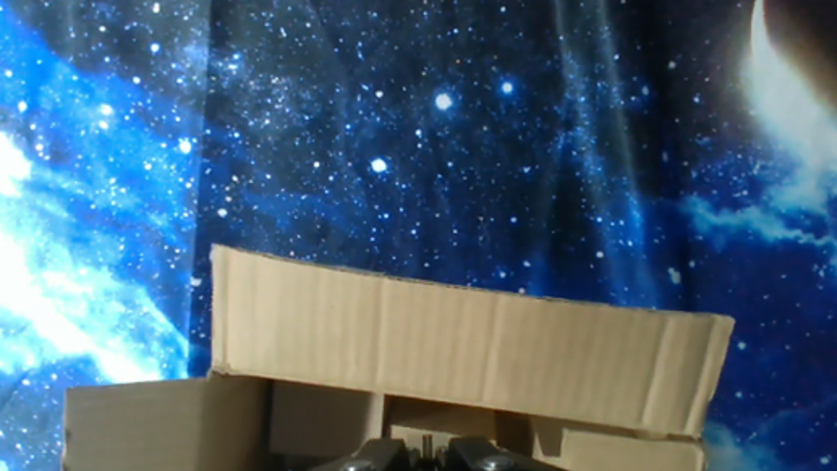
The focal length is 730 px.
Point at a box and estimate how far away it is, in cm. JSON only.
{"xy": [361, 356], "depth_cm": 29.1}
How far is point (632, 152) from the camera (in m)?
0.41
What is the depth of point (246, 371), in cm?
30.2
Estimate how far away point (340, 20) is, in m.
0.42
